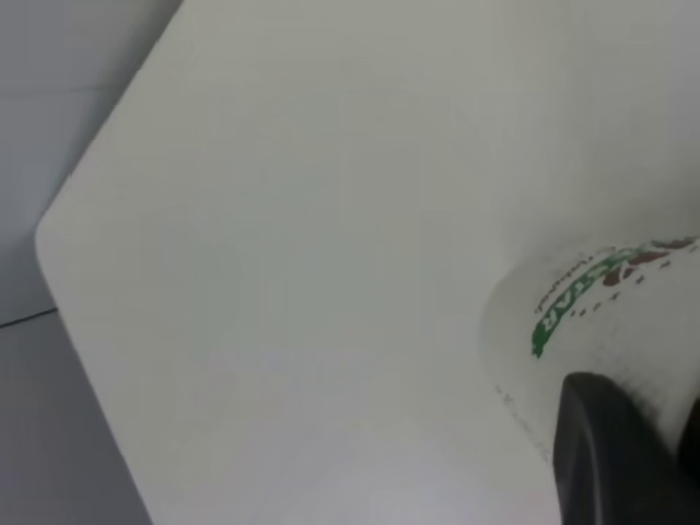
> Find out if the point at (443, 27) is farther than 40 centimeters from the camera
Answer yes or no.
no
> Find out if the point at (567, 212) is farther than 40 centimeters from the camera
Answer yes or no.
no
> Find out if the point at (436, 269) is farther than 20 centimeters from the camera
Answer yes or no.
yes
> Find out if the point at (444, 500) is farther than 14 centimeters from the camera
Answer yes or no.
yes
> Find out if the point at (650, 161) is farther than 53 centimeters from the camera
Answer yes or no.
no
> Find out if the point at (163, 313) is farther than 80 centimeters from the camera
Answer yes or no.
no
